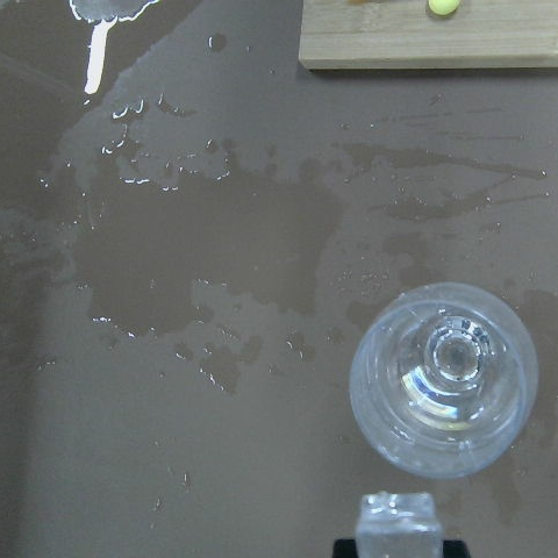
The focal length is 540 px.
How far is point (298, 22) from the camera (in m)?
0.421
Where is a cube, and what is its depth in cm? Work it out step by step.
Position in the image: (400, 517)
Opposite edges: (356, 524), (441, 524)
Size in pixels = 441 - 356 = 85 px
Real size ≈ 2.6 cm
Distance from the camera = focal length · real size / size in pixels = 540 · 2.6 / 85 = 16.5 cm
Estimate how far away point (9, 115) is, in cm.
49.2
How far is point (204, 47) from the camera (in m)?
0.442
